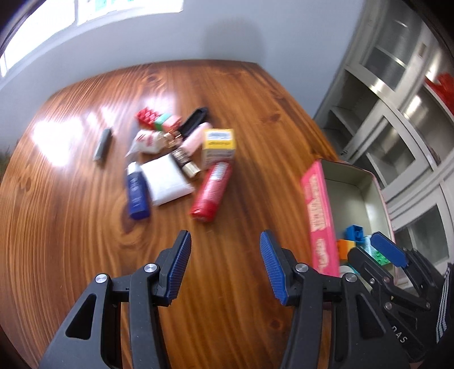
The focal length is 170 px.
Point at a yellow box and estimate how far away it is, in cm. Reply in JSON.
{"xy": [218, 146], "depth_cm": 24.4}
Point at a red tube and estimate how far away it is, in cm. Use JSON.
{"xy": [204, 210], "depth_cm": 21.6}
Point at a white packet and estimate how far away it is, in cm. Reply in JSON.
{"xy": [167, 185], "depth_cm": 23.8}
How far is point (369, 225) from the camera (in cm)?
27.4
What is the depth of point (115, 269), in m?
0.182
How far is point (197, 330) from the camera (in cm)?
16.2
